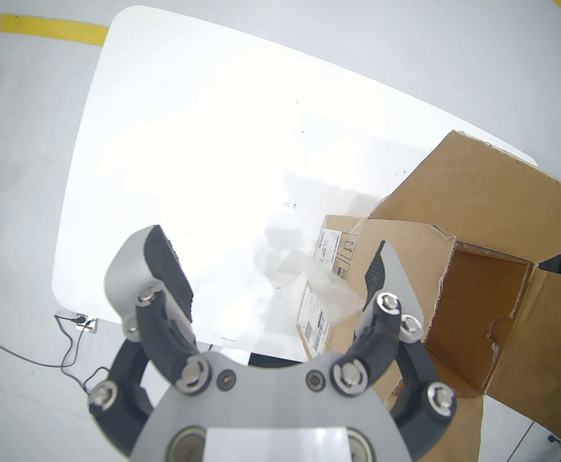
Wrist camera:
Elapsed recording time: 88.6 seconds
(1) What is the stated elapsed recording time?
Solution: The stated elapsed recording time is 88.6 seconds.
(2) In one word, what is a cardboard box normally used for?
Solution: Packaging
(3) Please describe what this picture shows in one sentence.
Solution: A two-fingered gripper is positioned above a white table, with an open brown cardboard box and some translucent plastic material to the right.
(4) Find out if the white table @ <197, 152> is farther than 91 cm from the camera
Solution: no
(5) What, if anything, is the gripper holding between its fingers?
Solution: Nothing clearly visible between its fingers
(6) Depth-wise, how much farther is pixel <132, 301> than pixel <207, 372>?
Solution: 2.2 cm
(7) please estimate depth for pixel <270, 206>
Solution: 40.1 cm
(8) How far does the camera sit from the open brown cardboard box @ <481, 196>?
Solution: 18.6 cm
